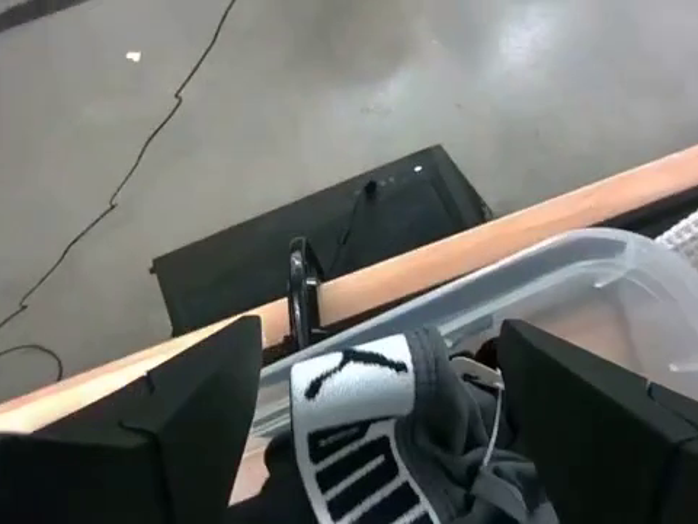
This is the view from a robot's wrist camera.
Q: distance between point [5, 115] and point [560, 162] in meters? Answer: 1.52
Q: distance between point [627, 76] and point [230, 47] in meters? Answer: 1.09
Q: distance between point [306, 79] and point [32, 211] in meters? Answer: 0.81
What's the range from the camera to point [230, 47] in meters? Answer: 1.34
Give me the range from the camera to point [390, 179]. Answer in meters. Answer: 0.66
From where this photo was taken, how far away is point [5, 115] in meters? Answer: 1.30
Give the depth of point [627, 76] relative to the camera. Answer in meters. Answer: 1.27
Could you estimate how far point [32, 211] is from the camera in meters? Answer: 1.22
